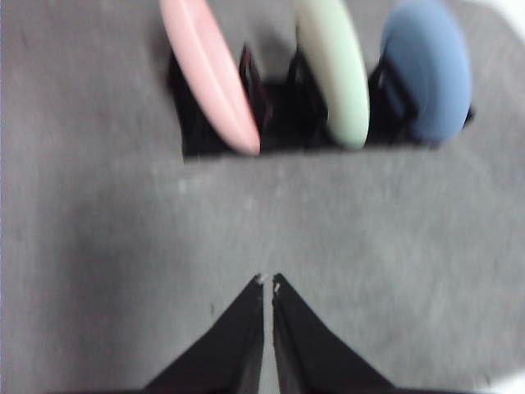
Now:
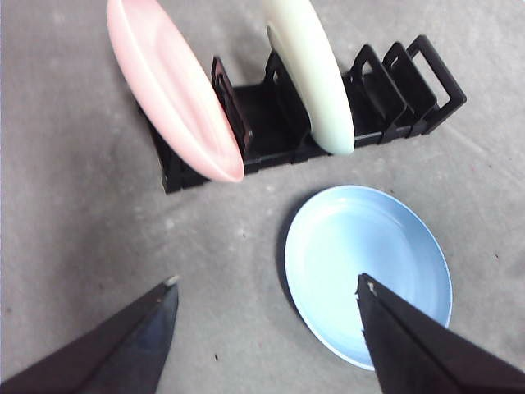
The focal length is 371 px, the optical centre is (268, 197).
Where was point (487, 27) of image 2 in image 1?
[498, 67]
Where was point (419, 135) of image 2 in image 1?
[428, 148]
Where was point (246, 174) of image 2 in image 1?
[261, 153]
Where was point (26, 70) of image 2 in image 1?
[70, 36]
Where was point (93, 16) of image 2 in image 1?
[136, 2]
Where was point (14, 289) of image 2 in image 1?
[28, 219]
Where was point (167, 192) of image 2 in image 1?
[184, 159]
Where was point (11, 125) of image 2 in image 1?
[49, 80]
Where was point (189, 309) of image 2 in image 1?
[191, 266]
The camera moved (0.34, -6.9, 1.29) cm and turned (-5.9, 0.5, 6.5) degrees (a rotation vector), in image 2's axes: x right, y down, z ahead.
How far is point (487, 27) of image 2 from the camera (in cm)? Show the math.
Same point in image 1: (498, 67)
Lens distortion: small
Corrected for the turn = (498, 67) rotated by (5.9, -0.5, -6.5) degrees = (485, -3)
Disparity in y = -3 - 27 = -30 px
Pixels from centre = -3 - 197 = -200 px
Depth = (focal length × move down - pixels from centre × move ahead) / disparity = (371 × (-6.9) - (-200) × 1.29) / (-30) = (-2559.9 - (-258)) / (-30) = -2301.9 / (-30) = 76.7 cm
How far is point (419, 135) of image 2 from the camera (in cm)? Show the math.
Same point in image 1: (428, 148)
Lens distortion: small
Corrected for the turn = (428, 148) rotated by (5.9, -0.5, -6.5) degrees = (419, 91)
Disparity in y = 91 - 135 = -44 px
Pixels from centre = 91 - 197 = -106 px
Depth = (focal length × move down - pixels from centre × move ahead) / disparity = (371 × (-6.9) - (-106) × 1.29) / (-44) = (-2559.9 - (-136.74)) / (-44) = -2423.16 / (-44) = 55.1 cm
